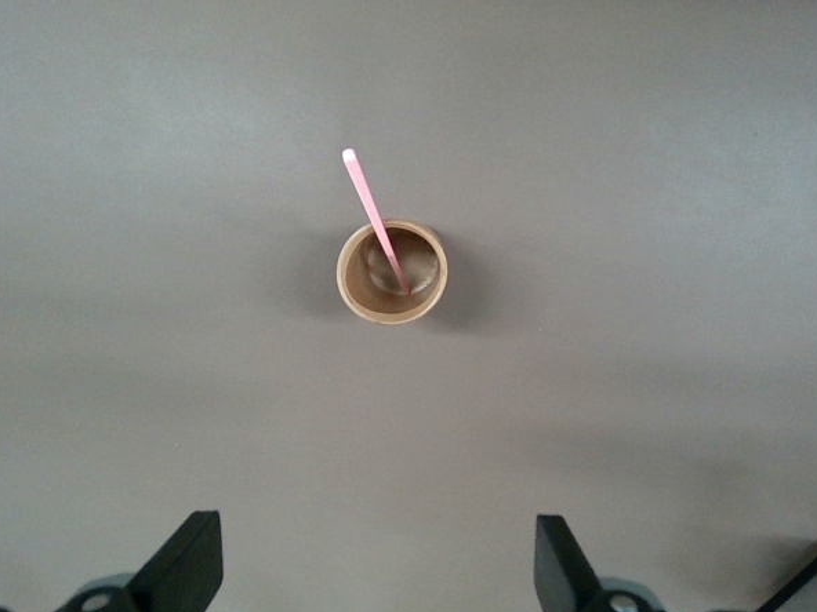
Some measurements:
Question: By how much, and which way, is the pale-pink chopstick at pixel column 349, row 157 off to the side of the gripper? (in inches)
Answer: left: 1.1

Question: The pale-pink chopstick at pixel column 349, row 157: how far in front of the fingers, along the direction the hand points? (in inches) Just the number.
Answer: 6.4

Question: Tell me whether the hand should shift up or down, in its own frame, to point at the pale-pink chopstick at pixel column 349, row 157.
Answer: up

